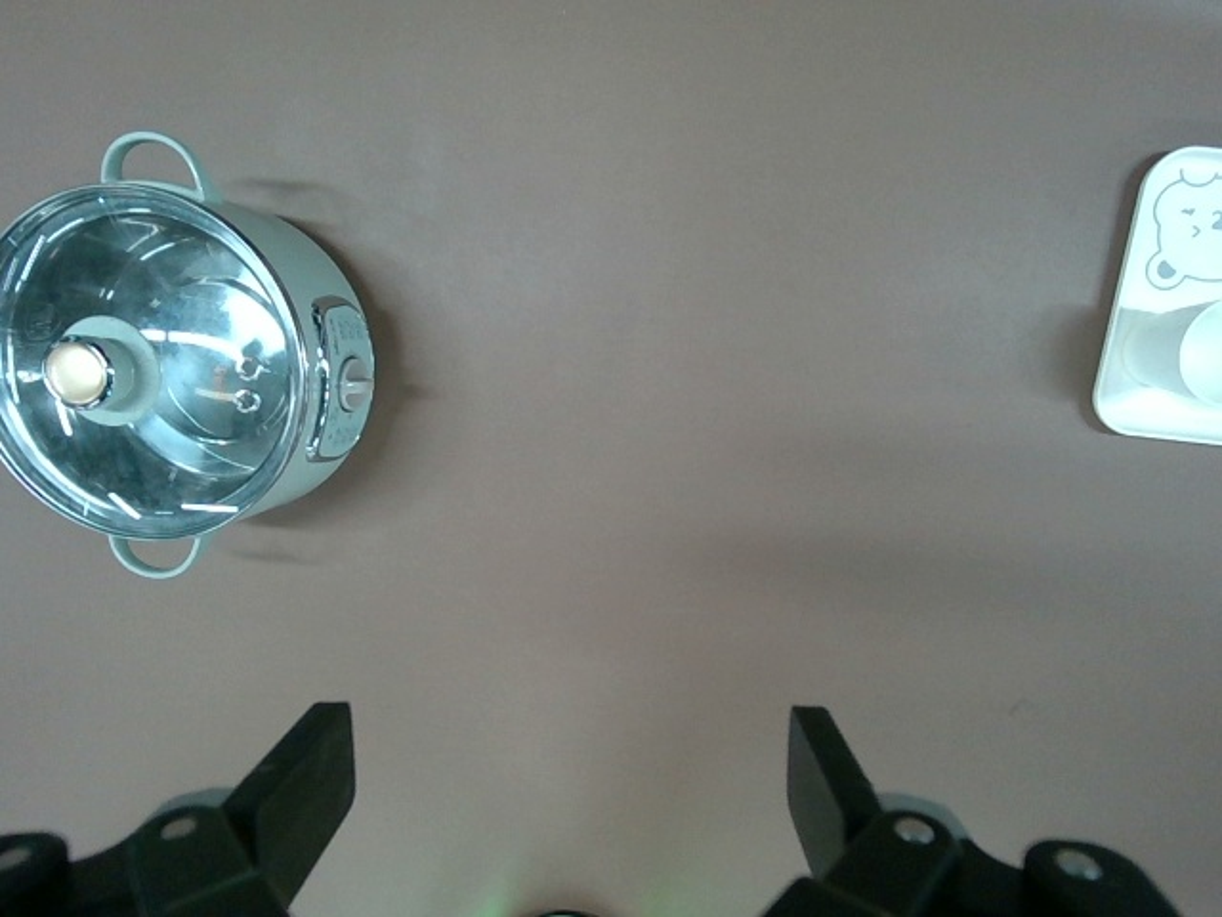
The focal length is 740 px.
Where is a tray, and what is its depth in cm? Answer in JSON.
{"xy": [1146, 266], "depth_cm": 57.8}
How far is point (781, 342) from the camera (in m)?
0.61
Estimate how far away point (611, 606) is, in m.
0.65
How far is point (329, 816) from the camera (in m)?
0.14
